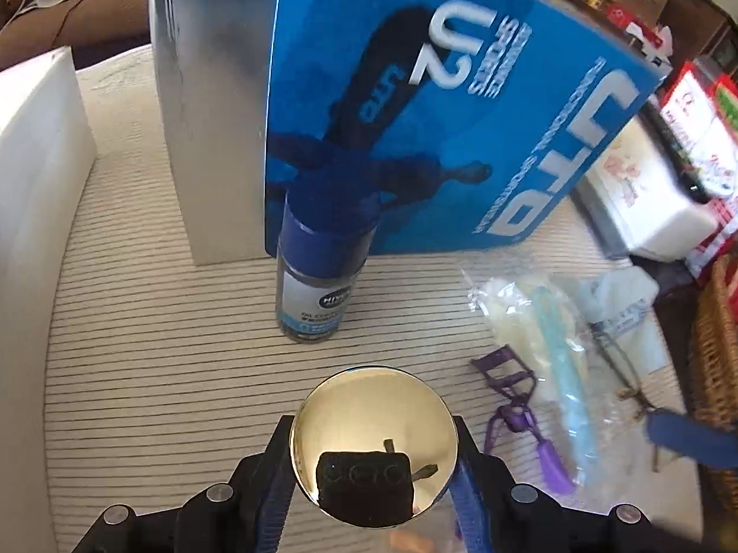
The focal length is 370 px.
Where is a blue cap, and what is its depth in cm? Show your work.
Location: (331, 212)
Edge pixels: (285, 206), (377, 221)
Size in pixels = √((377 - 285)² + (221 - 206)²) = 93 px
Actual size ≈ 3.2 cm
Distance = focal length × actual size / size in pixels = 370 × 3.2 / 93 = 12.7 cm
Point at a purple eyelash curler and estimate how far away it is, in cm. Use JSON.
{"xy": [515, 415], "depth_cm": 18.5}
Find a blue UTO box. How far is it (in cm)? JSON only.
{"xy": [472, 97], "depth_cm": 12.4}
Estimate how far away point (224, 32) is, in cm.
8.1
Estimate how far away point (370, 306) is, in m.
0.210
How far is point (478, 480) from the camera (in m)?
0.084
